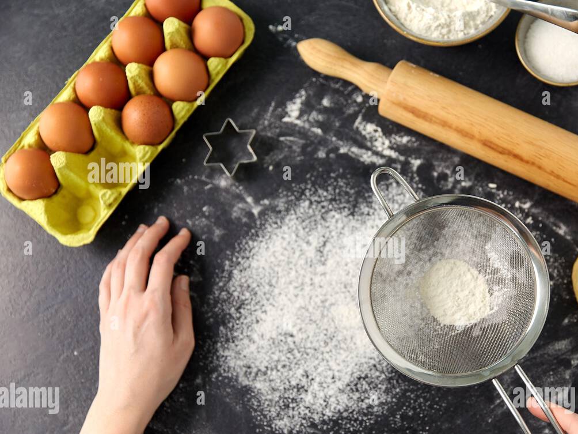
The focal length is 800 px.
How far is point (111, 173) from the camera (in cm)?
68.6
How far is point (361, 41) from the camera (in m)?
0.70
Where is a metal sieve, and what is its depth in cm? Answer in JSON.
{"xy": [457, 343], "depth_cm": 64.9}
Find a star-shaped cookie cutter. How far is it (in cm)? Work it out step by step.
Position in the image: (239, 162)
Edge pixels: (204, 166), (256, 130)
Size in pixels = sqrt((256 - 204)^2 + (166 - 130)^2) = 63 px
Physical size: about 5.5 cm
Depth = focal length * physical size / size in pixels = 800 * 5.5 / 63 = 69.8 cm
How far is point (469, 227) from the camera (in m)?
0.65
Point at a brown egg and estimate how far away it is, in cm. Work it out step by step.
Position in the image: (180, 75)
Edge pixels: (153, 64), (207, 85)
Size in pixels = sqrt((207 - 153)^2 + (85 - 64)^2) = 58 px
Physical size: about 4.8 cm
Depth = focal length * physical size / size in pixels = 800 * 4.8 / 58 = 66.2 cm
